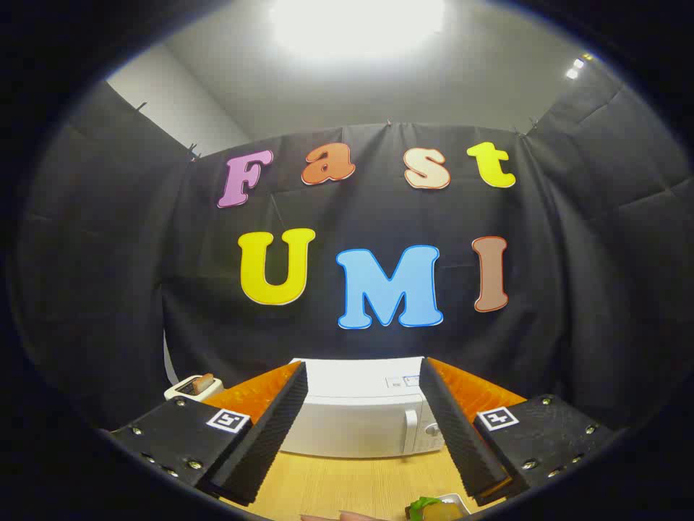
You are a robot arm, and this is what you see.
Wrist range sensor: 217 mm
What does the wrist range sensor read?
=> The wrist range sensor reads 217 mm.
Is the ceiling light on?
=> Yes, the ceiling light is on.
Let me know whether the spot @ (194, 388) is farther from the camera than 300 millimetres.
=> yep
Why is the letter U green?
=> It's yellow, not green.
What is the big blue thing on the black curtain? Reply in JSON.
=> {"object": "letter M"}
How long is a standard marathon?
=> About 42.2 kilometres
